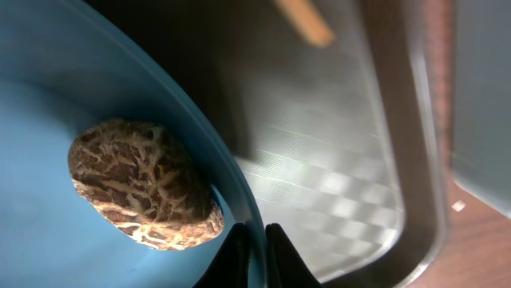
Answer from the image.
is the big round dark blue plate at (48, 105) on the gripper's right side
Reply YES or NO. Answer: NO
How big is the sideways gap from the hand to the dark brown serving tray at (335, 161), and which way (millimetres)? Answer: right: 37 millimetres
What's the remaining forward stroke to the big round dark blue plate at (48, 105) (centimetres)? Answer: about 2 centimetres
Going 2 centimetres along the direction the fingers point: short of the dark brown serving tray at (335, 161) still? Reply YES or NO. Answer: YES
